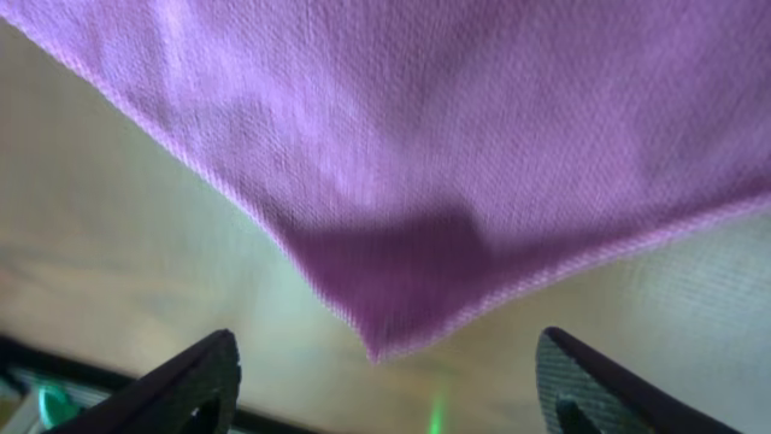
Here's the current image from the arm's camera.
Given the gripper's current pointing direction, how far ahead of the fingertips is the cloth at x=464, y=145 (m)? Just the number.
=> 0.047
If the end effector should aim straight at the cloth, what in-plane move is needed (m)? Just the number. Use signs: + is right and up.
=> 0.025, 0.041
